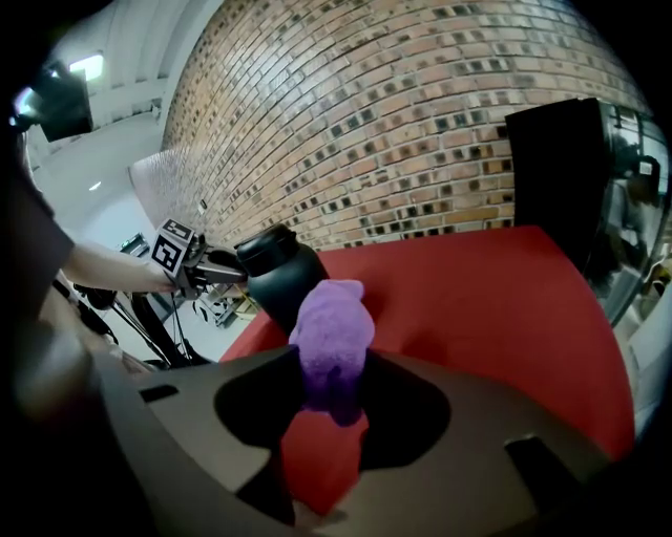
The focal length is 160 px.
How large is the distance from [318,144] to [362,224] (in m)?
0.43

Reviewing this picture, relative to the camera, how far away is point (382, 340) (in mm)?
244

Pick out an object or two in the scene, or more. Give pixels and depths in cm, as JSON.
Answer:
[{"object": "bunched purple cloth", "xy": [333, 330], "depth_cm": 8.7}]

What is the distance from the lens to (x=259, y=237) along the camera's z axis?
210 mm

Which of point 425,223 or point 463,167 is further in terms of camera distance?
point 425,223

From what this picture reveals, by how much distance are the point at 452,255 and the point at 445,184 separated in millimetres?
369

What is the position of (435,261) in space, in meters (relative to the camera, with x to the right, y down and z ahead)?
(0.240, -0.009, 0.338)

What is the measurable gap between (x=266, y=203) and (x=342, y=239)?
566 millimetres

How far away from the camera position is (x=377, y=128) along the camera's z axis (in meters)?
0.47

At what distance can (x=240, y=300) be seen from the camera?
1981 mm

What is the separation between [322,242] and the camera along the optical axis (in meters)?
0.97

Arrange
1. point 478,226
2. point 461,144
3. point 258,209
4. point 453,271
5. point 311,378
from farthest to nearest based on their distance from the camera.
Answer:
1. point 258,209
2. point 478,226
3. point 461,144
4. point 453,271
5. point 311,378

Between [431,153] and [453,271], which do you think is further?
[431,153]

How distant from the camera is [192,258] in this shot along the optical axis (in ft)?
0.76

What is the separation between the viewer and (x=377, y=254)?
0.47 metres

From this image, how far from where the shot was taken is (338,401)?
7.7 cm

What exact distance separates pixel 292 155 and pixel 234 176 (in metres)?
0.55

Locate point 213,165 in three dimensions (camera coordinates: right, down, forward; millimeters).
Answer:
(-928, -775, 917)
